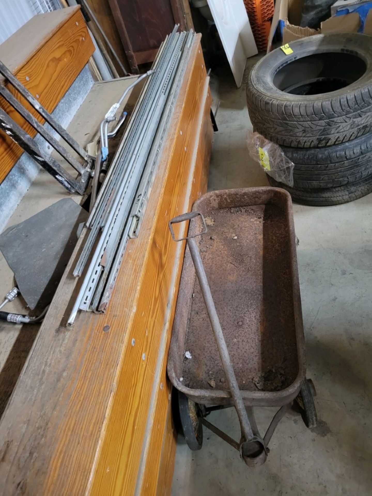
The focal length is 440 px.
Operator: Which is farther from the spot the photo was taken from, the white plastic bag at [270, 158] or the wagon handle at [248, 436]?
Robot: The white plastic bag
Operator: I want to know how far the black tire rim opening at [319, 73] is from the camera.
Robot: 2.0 m
Operator: Quick sanity check: the wagon wheel at [190, 422] more than 2 m out from the camera?
Robot: No
Operator: Does the spot at [168, 144] lie beyond 0.7 m of the camera?
Robot: Yes
Operator: Checking: how far is the spot at [336, 159] from my camera right now?
Robot: 1.7 m
